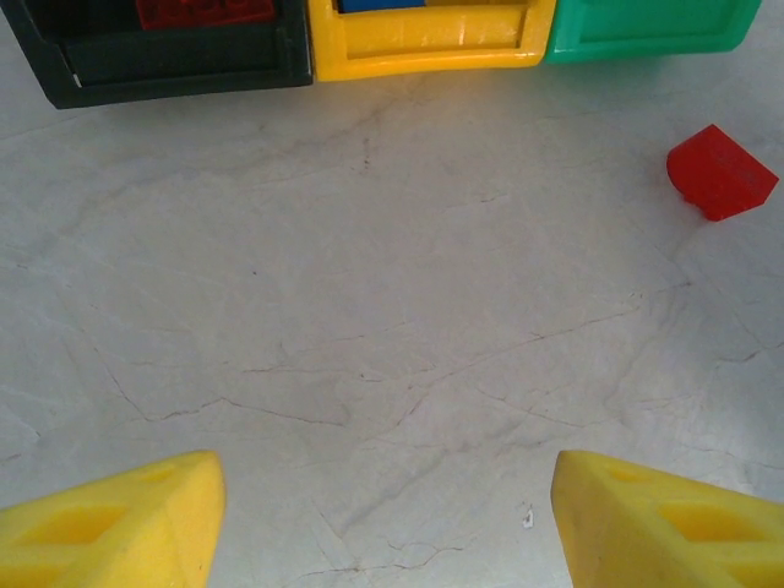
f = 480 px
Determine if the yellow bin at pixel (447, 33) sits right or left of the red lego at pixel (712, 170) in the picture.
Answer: left
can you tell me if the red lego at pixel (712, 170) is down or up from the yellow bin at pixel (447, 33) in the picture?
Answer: down
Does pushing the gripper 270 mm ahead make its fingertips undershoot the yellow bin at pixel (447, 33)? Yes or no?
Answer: no
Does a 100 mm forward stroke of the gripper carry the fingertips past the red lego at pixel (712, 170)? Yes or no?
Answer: no
